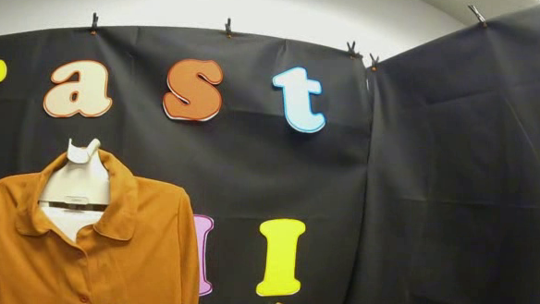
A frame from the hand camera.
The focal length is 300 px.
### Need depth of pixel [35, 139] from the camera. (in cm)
74.0 centimeters.

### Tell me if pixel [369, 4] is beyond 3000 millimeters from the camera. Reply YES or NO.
NO.

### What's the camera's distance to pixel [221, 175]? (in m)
0.948 meters.

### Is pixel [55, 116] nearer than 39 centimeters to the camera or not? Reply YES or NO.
NO.

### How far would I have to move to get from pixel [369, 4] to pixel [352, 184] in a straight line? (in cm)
126.0 centimeters.

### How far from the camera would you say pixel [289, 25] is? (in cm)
122.9 centimeters.

